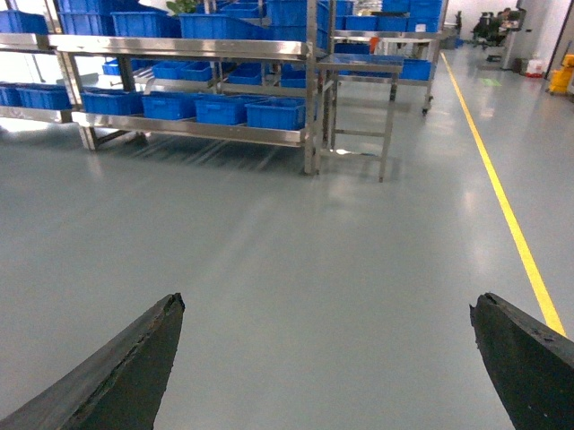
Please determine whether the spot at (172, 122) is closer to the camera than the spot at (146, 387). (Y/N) N
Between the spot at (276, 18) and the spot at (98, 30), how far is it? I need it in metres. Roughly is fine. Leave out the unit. 1.3
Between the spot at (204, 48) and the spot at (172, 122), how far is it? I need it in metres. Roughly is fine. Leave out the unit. 0.6
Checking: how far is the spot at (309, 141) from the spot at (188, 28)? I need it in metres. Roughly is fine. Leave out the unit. 1.1
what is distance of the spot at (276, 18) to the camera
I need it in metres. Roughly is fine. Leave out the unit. 2.6
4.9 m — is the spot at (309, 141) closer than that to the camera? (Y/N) Y
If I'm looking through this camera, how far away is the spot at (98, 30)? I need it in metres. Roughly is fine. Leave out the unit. 2.6
